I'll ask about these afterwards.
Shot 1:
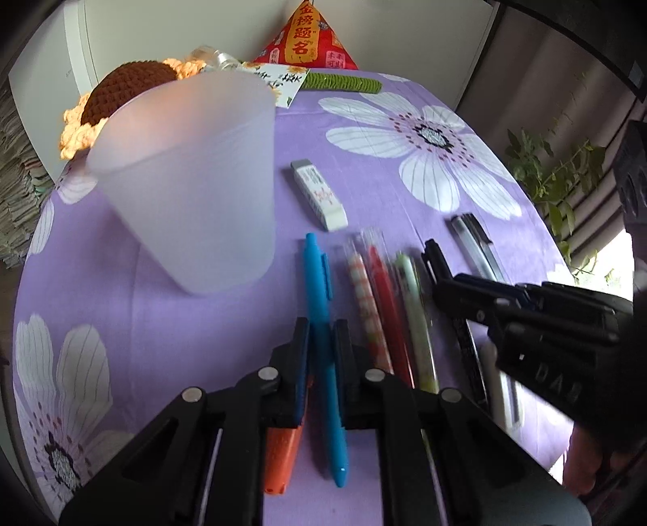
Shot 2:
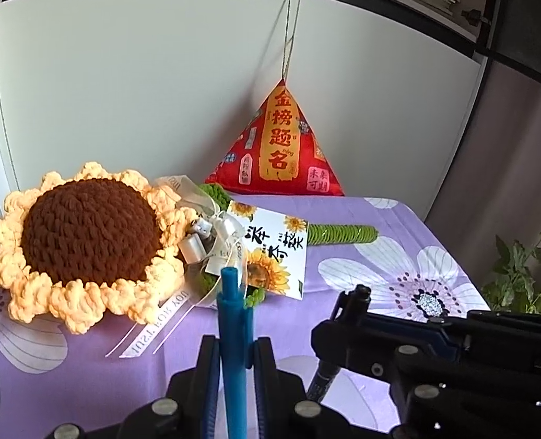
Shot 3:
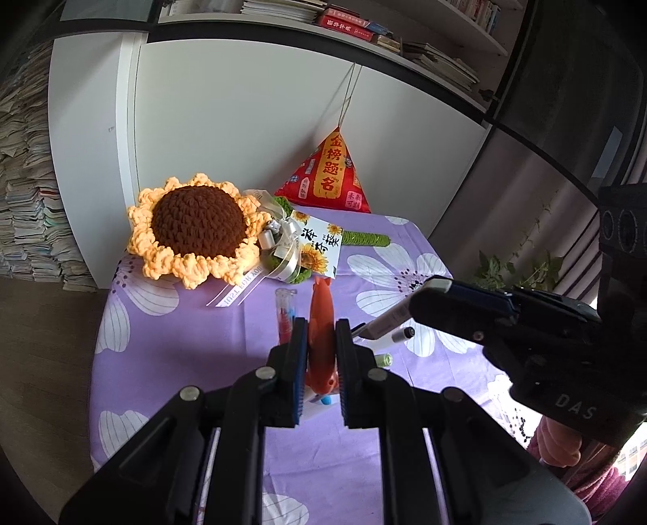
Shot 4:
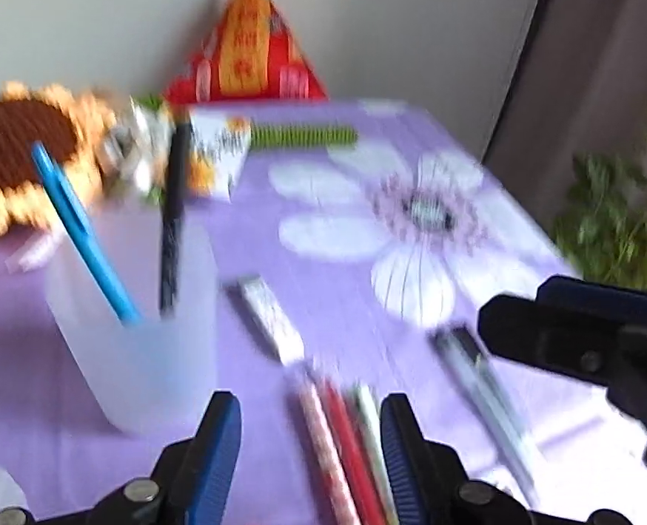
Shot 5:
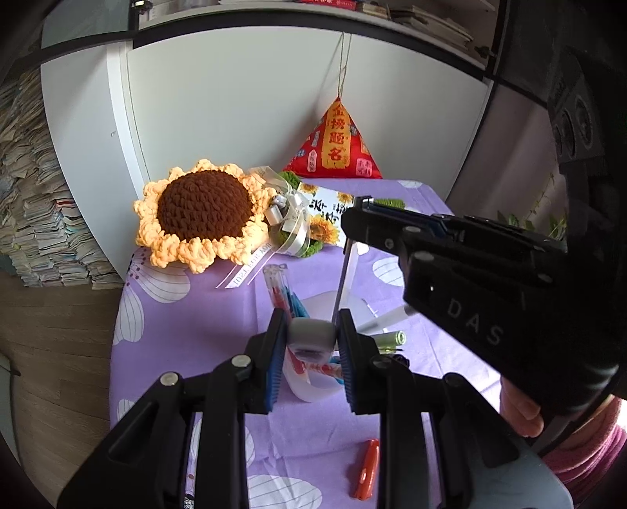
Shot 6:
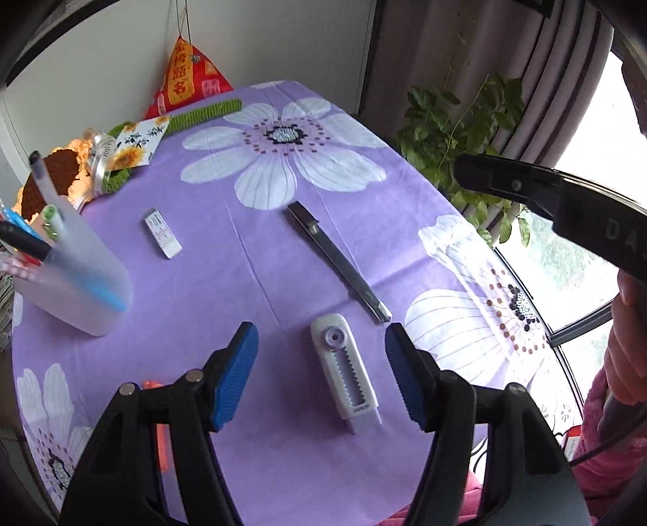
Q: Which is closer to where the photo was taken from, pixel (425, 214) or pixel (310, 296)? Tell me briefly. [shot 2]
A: Pixel (310, 296) sits closer.
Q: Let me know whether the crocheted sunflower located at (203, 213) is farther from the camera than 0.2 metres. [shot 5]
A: Yes.
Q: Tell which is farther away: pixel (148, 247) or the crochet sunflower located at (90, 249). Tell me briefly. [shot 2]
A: Pixel (148, 247) is more distant.
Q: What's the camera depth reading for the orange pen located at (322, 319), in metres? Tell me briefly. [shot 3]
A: The depth is 0.122 metres.
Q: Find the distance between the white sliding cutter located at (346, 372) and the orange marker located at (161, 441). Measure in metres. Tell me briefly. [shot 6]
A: They're about 0.139 metres apart.
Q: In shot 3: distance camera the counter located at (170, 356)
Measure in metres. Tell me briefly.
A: Around 0.216 metres.
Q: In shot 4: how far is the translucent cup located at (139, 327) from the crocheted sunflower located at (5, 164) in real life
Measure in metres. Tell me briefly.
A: I get 0.227 metres.
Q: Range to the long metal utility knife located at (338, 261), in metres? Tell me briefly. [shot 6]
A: I'd say 0.188 metres.
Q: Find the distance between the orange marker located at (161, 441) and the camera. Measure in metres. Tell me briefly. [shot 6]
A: 0.108 metres or so.
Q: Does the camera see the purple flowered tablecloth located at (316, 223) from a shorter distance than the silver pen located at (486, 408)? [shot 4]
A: No.
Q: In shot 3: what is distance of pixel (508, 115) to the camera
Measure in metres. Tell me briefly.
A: The camera is 0.567 metres from pixel (508, 115).
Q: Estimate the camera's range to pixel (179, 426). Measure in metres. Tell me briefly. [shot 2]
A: I'd say 0.067 metres.
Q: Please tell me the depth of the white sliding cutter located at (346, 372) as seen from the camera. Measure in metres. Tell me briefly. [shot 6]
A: Roughly 0.141 metres from the viewpoint.
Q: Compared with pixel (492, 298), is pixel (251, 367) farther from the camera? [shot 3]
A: Yes.
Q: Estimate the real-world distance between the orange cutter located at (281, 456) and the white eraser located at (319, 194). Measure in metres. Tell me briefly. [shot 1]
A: About 0.155 metres.
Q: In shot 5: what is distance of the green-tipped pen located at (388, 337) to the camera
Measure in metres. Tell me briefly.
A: I'd say 0.144 metres.
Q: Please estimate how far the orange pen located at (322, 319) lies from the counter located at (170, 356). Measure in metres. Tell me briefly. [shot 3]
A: They're about 0.203 metres apart.
